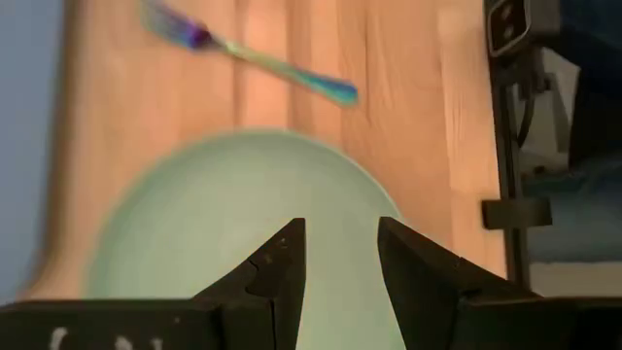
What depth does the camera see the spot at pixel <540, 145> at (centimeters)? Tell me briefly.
Roughly 28.2 cm.
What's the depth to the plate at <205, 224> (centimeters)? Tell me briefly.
26.7 cm or so.
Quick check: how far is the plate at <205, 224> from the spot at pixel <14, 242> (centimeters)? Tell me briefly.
Roughly 15.4 cm in a straight line.
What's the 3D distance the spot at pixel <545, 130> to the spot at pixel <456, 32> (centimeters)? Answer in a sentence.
I'd say 12.1 cm.
